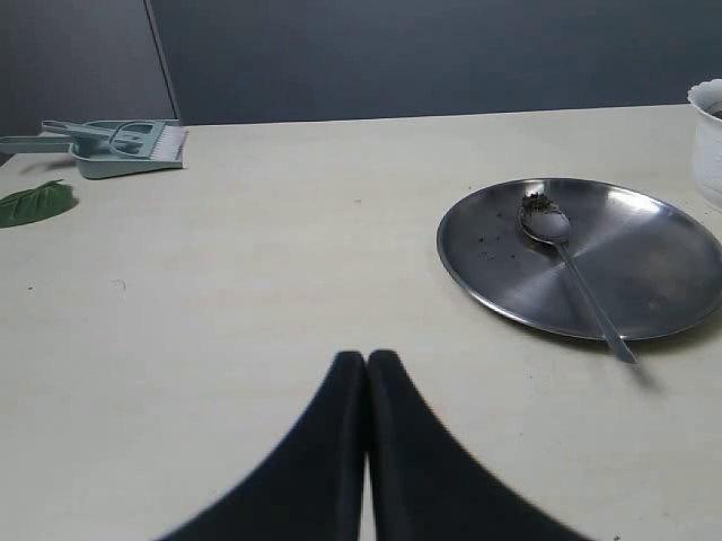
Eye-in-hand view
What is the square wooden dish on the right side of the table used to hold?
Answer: It's round and metallic, not square and wooden.
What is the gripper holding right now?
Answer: Nothing
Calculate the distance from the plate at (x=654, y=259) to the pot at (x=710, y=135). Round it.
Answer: 11 centimetres
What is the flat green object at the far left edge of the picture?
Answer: It is a green leaf.
